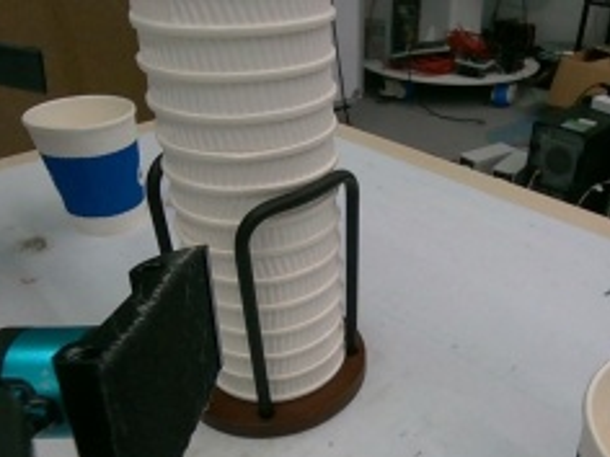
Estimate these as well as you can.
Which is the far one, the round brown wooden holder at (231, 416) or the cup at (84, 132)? cup
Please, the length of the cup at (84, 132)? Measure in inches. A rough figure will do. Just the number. 4
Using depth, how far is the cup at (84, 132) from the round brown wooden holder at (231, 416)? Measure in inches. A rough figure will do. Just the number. 10
